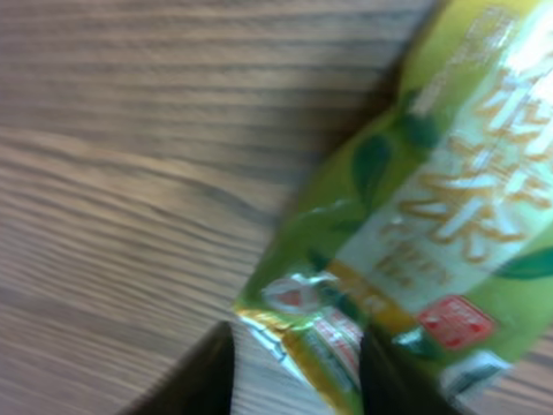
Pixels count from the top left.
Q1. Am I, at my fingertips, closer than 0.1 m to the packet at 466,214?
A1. Yes.

